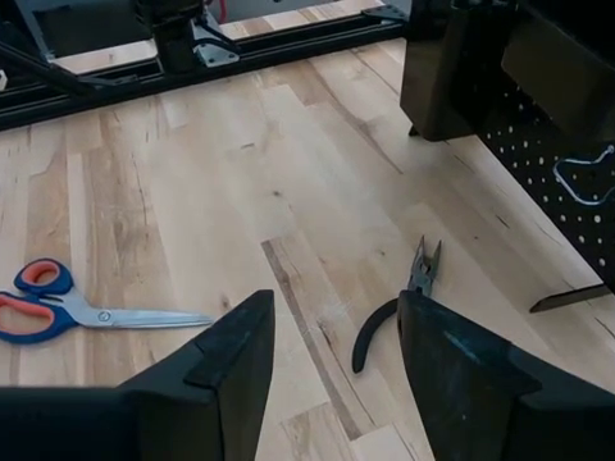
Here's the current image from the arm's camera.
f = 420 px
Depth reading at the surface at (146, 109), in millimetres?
568 mm.
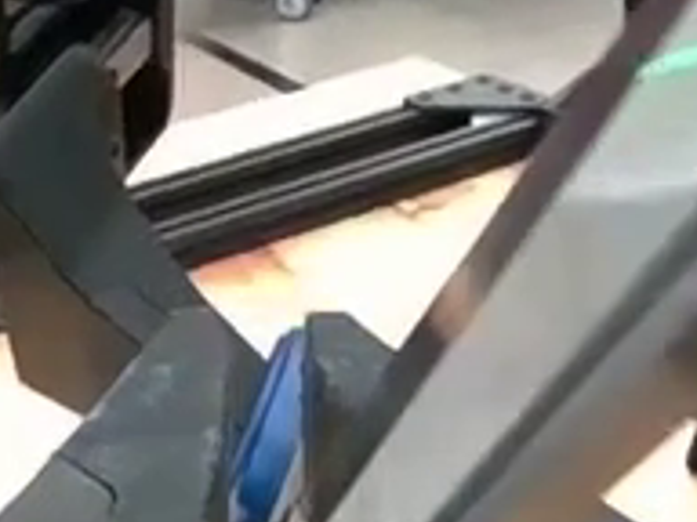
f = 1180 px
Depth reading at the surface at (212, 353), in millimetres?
93 mm.
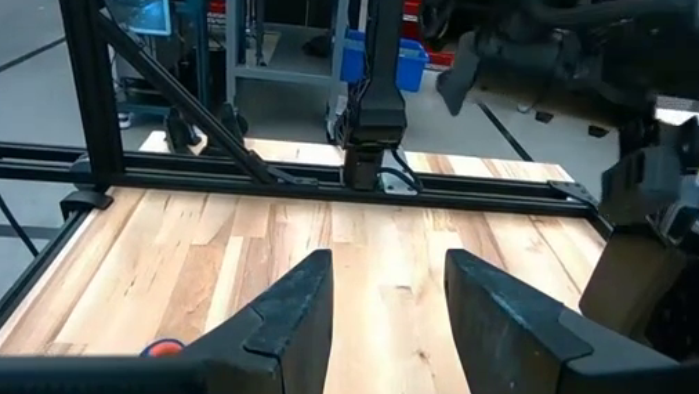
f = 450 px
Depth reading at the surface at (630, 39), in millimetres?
268 mm.
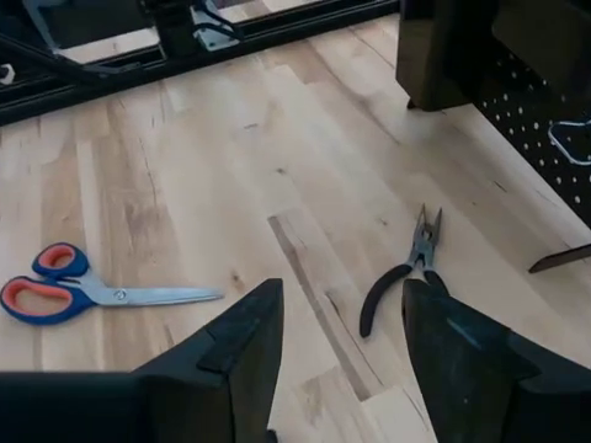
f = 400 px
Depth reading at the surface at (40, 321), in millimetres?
348 mm.
